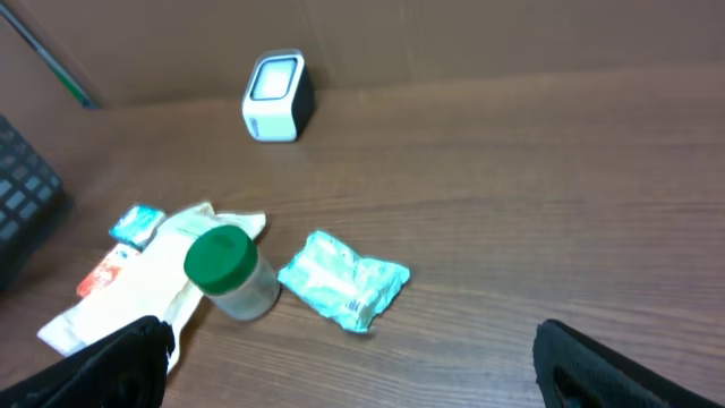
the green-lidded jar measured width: 5.9 cm
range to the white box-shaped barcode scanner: 55.2 cm
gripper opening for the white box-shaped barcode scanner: 10.9 cm
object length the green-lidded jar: 9.9 cm
